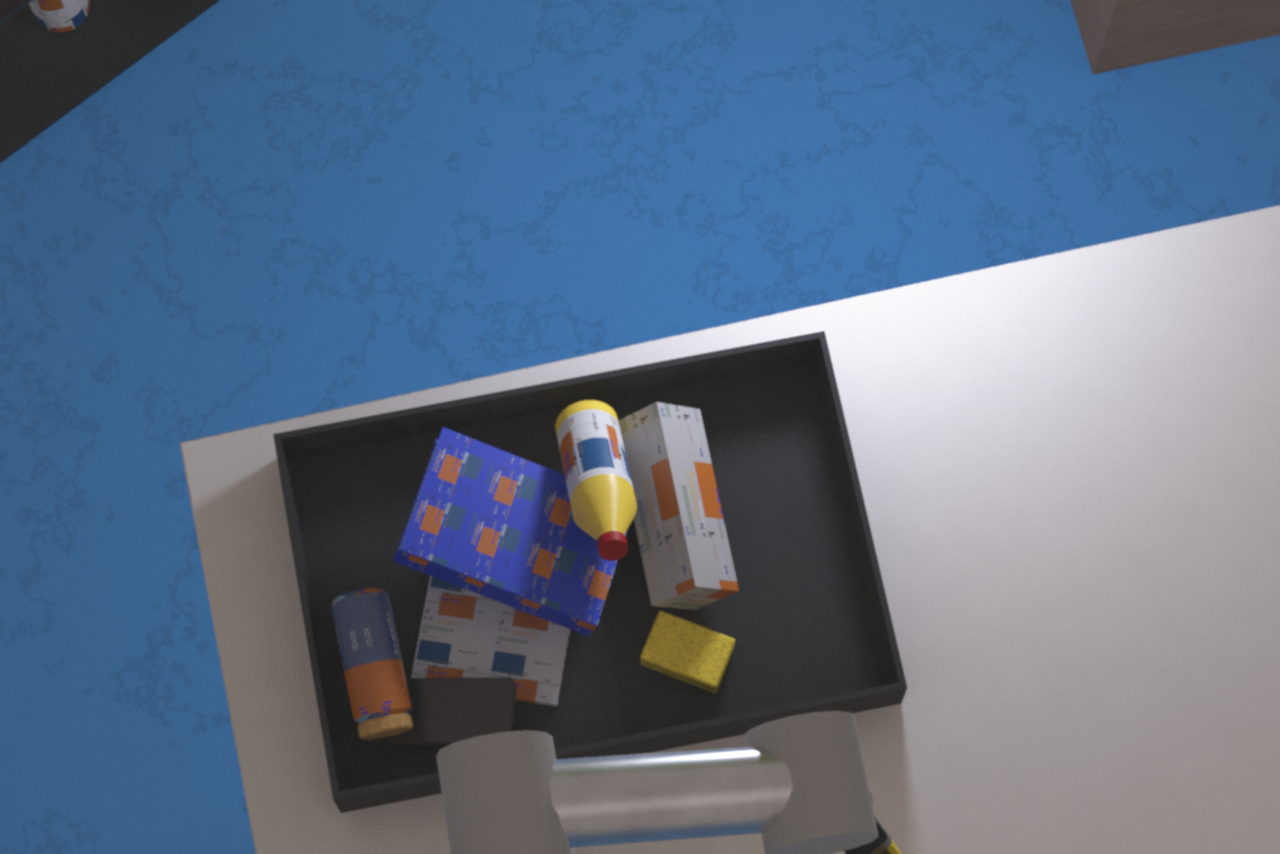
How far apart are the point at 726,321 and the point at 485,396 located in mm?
883

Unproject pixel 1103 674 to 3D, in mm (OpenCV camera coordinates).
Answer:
(491, 262, 2994)

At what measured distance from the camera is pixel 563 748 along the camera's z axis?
2.896 meters

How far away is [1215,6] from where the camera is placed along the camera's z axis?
382.9 cm

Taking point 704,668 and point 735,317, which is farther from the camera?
point 735,317

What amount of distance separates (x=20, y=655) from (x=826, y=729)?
1.648 metres

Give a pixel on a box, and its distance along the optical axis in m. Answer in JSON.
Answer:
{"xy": [677, 507], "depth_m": 2.955}

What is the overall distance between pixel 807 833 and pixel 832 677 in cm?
65.6

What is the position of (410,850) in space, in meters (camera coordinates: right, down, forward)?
(-0.239, 0.440, 2.939)

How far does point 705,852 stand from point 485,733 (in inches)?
10.24

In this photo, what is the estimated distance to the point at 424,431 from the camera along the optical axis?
3.072 meters

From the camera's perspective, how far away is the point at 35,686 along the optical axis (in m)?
3.691

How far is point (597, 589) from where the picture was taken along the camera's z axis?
2.940m

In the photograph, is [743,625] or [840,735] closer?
[840,735]

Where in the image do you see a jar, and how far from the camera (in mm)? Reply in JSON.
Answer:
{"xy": [372, 663], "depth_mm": 2903}

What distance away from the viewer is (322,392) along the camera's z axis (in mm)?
3817

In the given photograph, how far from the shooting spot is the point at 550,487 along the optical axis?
117.06 inches

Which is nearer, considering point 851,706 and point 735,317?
point 851,706

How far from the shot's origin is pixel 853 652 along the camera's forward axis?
3.000 metres
